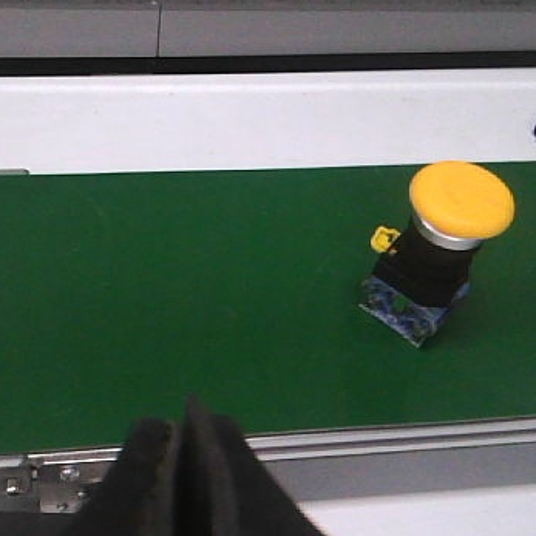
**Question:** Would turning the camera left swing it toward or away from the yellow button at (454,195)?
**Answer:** away from

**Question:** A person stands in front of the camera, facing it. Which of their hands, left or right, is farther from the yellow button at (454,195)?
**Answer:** right

